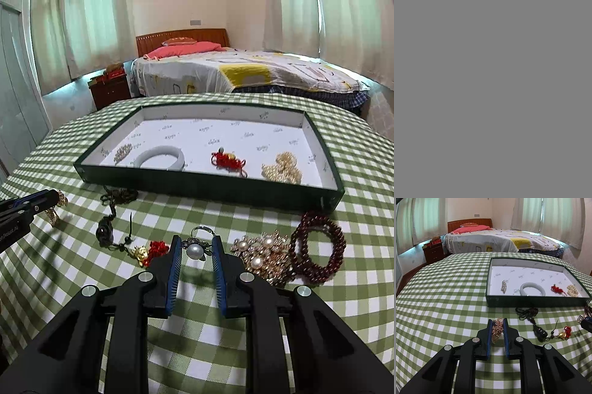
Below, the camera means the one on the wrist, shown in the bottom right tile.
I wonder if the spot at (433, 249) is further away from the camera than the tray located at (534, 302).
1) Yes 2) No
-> 1
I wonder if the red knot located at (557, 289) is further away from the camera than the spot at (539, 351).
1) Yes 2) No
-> 1
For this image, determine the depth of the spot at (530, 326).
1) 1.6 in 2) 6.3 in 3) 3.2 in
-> 2
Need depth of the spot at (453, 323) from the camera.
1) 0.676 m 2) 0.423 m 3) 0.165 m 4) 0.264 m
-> 3
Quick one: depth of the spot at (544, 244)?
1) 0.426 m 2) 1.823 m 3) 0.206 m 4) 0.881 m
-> 4
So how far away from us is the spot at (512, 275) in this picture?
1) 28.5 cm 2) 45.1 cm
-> 1
